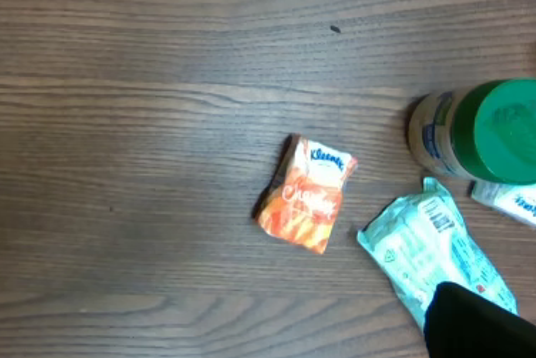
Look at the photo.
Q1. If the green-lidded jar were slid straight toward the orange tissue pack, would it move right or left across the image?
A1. left

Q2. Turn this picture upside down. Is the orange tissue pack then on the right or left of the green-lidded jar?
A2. right

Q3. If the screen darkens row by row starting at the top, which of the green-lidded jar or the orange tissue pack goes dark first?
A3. the green-lidded jar

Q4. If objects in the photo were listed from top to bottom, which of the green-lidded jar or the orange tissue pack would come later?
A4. the orange tissue pack

